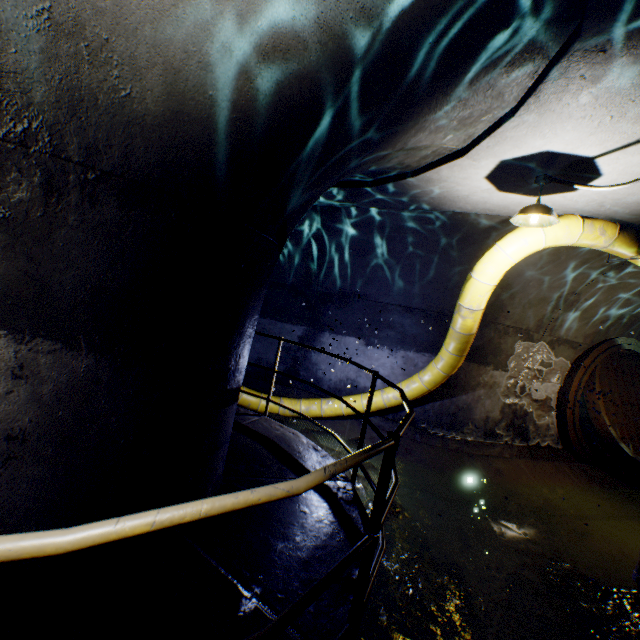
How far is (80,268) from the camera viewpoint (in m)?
1.68

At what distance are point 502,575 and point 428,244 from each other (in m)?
5.10

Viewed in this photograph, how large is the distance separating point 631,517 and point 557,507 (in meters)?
1.81

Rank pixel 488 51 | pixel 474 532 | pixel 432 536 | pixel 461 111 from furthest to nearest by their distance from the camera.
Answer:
pixel 474 532 → pixel 432 536 → pixel 461 111 → pixel 488 51

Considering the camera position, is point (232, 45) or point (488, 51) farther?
point (488, 51)

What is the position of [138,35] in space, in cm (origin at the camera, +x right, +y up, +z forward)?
(-80, 126, 142)

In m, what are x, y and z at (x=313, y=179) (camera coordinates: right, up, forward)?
(-0.05, 1.10, 2.51)

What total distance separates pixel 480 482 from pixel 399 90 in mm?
6500

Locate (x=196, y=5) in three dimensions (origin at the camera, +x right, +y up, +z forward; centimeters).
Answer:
(-55, 139, 142)

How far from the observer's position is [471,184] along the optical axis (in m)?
4.11

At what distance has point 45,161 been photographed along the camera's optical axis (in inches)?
59.9

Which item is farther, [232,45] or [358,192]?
[358,192]

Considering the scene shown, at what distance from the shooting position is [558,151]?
10.2ft

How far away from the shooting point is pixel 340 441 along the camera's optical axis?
3.89 m

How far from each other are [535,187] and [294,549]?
457 cm

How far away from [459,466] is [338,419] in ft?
8.57

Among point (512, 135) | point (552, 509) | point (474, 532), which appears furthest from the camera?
point (552, 509)

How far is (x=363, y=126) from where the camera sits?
7.86 feet

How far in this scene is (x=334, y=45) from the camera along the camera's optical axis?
176 centimetres

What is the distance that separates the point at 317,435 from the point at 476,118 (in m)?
5.84

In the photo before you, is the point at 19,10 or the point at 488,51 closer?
the point at 19,10

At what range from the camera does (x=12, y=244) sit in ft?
5.10

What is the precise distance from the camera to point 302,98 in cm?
191
